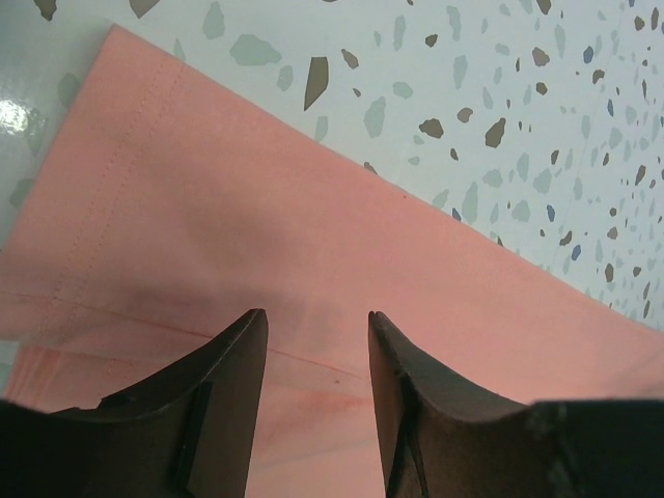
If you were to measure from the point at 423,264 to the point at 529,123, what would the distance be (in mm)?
134

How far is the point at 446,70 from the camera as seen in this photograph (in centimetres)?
23.2

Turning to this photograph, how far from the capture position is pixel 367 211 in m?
0.215

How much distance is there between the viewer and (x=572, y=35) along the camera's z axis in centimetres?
29.7

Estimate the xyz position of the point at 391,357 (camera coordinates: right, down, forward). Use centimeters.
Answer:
(1.3, 2.5, 9.8)

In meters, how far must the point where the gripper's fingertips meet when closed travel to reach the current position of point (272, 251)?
0.052

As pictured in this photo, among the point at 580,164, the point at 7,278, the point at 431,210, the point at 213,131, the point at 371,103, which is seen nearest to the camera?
the point at 7,278

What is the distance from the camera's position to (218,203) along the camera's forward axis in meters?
0.172

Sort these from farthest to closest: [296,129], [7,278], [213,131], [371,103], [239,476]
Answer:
[371,103] > [296,129] > [213,131] > [7,278] > [239,476]

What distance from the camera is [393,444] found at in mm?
87

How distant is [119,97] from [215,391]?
12.0 cm

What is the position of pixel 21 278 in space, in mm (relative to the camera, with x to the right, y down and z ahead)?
(-110, 9, 138)

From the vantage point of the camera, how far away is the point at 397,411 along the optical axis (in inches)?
3.24

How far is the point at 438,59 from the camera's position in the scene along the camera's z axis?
228 millimetres

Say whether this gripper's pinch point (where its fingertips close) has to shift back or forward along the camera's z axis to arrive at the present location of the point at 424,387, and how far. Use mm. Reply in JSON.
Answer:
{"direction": "back", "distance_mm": 69}

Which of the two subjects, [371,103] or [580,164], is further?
[580,164]

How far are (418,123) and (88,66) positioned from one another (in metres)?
0.158

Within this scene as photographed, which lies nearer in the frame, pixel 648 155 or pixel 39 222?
pixel 39 222

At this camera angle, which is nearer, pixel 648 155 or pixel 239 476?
pixel 239 476

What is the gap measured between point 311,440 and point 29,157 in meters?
0.179

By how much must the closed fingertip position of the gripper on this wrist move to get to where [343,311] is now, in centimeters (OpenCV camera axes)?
(1.1, 0.7, 6.7)

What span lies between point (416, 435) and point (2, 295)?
0.145 meters

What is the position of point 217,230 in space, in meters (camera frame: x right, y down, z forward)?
(-0.052, -0.009, 0.173)

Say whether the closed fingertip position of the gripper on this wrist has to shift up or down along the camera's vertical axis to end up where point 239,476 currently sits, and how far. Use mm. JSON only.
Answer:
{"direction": "down", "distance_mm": 34}

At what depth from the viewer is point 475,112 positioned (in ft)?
0.822

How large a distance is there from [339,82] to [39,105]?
123 mm

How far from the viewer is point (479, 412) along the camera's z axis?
0.064m
